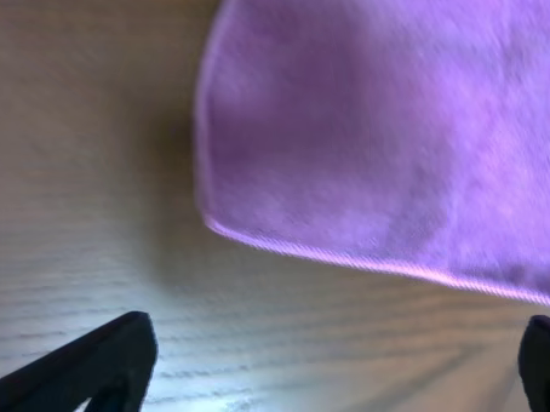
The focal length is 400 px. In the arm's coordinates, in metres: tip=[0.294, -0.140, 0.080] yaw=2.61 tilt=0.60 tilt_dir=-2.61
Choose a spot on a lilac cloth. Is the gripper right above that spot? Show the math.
Lilac cloth: pixel (405, 144)
Spot straight below the gripper: (268, 278)
Offset right in the image ≈ 0.067 m
Offset up in the image ≈ 0.065 m
Image right, in the arm's axes = (cos(yaw), sin(yaw)) = (cos(2.61), sin(2.61)) = (-0.862, 0.507)
Image up, in the arm's axes = (-sin(yaw), cos(yaw)) = (-0.507, -0.862)
Move = offset right * image right + offset up * image up = 0.067 * (-0.862, 0.507) + 0.065 * (-0.507, -0.862) = (-0.091, -0.022) m
New position = tip + move = (0.294, -0.140) + (-0.091, -0.022) = (0.203, -0.162) m
Distance to move = sqrt((-0.091)^2 + (-0.022)^2) = 0.094 m
Lined up (within 0.02 m)? 0.094 >= 0.02, so no
